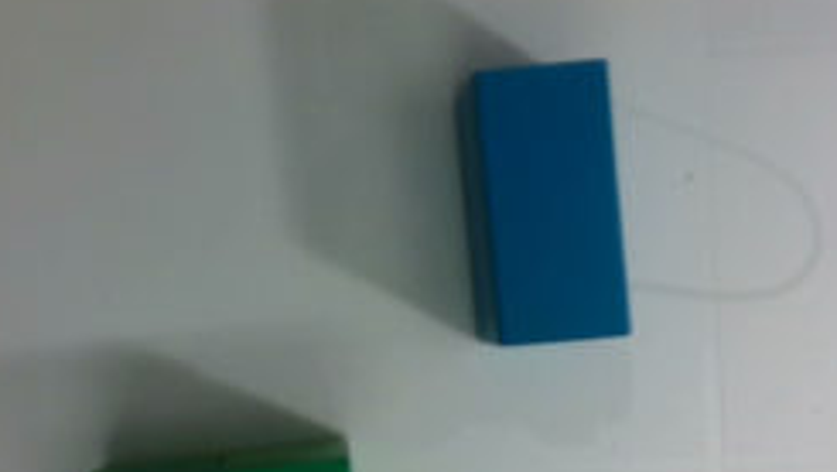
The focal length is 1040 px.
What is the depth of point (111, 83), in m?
0.251
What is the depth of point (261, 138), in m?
0.251
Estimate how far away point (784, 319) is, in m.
0.252
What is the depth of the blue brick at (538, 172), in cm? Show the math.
Physical size ≈ 5.8 cm
Edge pixels: (530, 66), (553, 338)
Size in pixels = sqrt((553 - 530)^2 + (338 - 66)^2) = 273 px
Distance from the camera = focal length * physical size / size in pixels = 1040 * 5.8 / 273 = 22.1 cm
